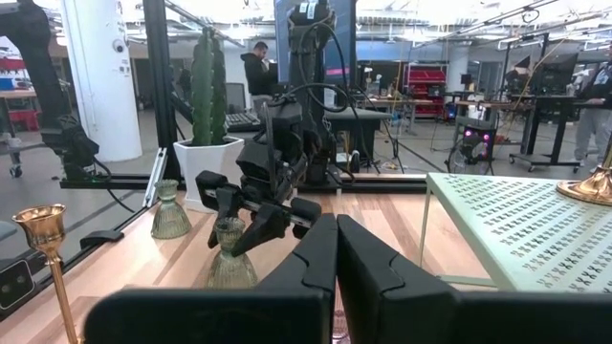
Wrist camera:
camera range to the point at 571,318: 4 centimeters
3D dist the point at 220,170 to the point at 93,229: 25 centimeters
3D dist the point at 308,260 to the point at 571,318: 5 centimeters
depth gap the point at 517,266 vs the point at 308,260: 12 centimeters
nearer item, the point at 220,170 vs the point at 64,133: the point at 220,170
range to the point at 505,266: 19 centimeters
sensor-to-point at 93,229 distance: 57 centimeters
